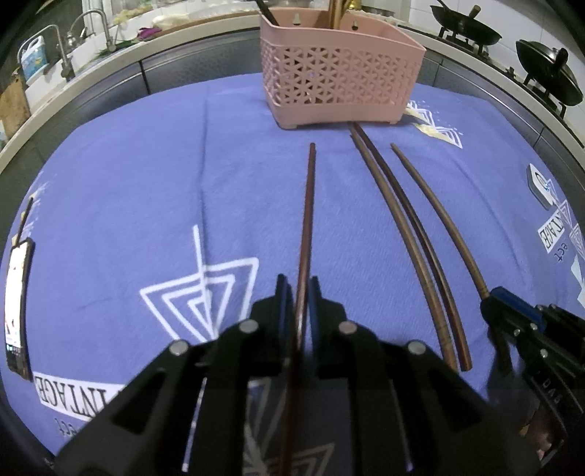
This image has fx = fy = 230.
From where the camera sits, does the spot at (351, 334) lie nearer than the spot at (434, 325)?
Yes
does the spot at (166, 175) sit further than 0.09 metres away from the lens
Yes
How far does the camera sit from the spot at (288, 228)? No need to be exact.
0.15 metres
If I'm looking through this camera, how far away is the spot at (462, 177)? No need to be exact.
0.19 metres
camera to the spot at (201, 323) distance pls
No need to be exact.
0.11 metres
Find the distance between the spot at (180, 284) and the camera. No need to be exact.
0.13 metres
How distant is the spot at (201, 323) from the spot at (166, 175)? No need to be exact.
0.13 metres
